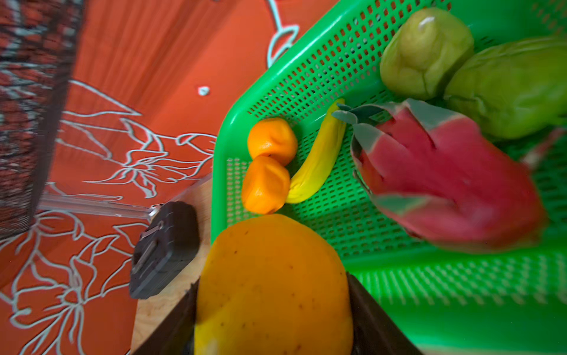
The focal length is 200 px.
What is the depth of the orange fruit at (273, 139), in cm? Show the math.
True size ≈ 7.3 cm
Edges: (249, 134), (297, 145)
Size in pixels = √((297 − 249)² + (145 − 134)²) = 49 px
Distance from the camera = focal length × true size / size in pixels = 200 × 7.3 / 49 = 29.8 cm
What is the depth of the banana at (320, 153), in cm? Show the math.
True size ≈ 3.5 cm
Edges: (311, 148), (335, 161)
Size in pixels = √((335 − 311)² + (161 − 148)²) = 27 px
Distance from the camera = focal length × true size / size in pixels = 200 × 3.5 / 27 = 25.9 cm
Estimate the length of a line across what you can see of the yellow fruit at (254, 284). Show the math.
True size ≈ 5.9 cm
Edges: (199, 284), (347, 284)
Size in pixels = 347 − 199 = 148 px
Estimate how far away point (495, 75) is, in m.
0.131
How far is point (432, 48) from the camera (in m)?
0.160
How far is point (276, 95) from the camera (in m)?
0.279
